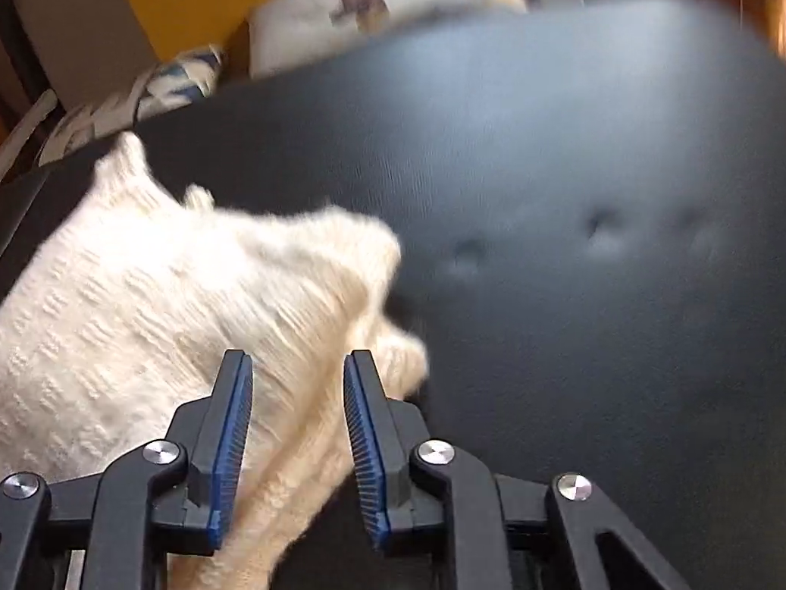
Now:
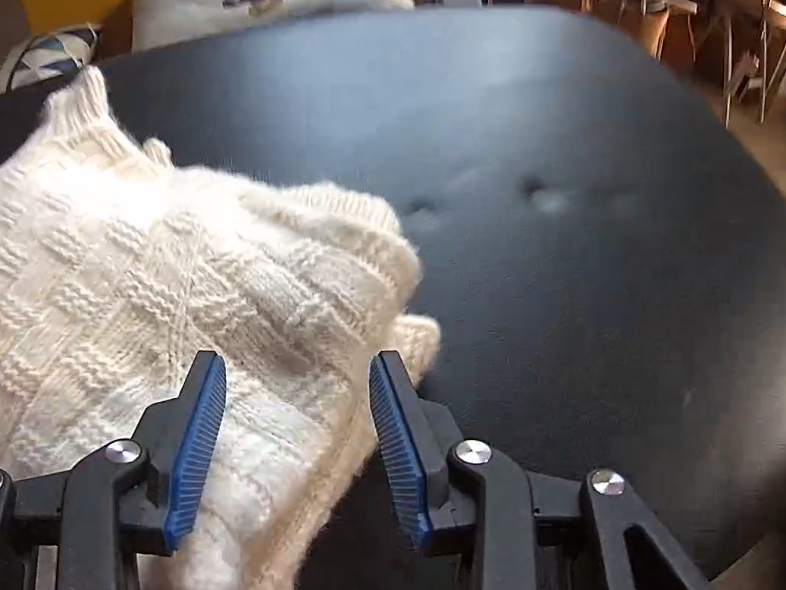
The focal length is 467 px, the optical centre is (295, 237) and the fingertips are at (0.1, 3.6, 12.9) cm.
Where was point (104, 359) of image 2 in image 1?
[107, 374]
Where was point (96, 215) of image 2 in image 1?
[118, 264]
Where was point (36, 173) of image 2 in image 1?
[80, 231]
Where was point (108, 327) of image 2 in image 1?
[114, 351]
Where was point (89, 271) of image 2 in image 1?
[108, 310]
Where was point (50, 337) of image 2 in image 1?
[73, 362]
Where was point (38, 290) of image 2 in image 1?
[71, 326]
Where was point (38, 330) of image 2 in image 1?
[66, 356]
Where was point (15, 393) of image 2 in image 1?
[47, 407]
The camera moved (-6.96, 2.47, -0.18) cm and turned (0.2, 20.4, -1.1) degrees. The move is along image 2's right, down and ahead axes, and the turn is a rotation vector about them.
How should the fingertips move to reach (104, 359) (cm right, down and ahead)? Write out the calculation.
In image 1: (107, 374)
Lens distortion: too large to triangulate
Depth by eye ≈ 12.0 cm
Right of the camera ≈ -5.3 cm
Down from the camera ≈ 3.4 cm
From the fingertips = (right, down, depth) − fingertips = (-5.3, 3.4, 12.0) − (0.1, 3.6, 12.9) = (-5.4, -0.2, -0.9) cm
Between the fingers? no
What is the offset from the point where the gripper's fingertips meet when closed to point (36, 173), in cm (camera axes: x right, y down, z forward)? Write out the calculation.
In image 1: (80, 231)
Lens distortion: noticeable, but triangulation still works here
Corrected for the turn = (80, 231) rotated by (-0.2, -20.4, 1.1) degrees = (-174, 224)
Parallax in x = -174 − 36 = -210 px
Pixels from centre = -174 − 295 = -469 px
Depth = (focal length × move right − pixels from centre × move ahead) ÷ parallax = (467 × (-6.96) − (-469) × (-0.18)) ÷ (-210) = (-3250.32 − 84.42) ÷ (-210) = -3334.74 ÷ (-210) = 15.9 cm
Right of the camera ≈ -10.0 cm
Down from the camera ≈ -2.5 cm
From the fingertips = (right, down, depth) − fingertips = (-10.0, -2.5, 15.9) − (0.1, 3.6, 12.9) = (-10.1, -6.1, 3.0) cm
Between the fingers? no
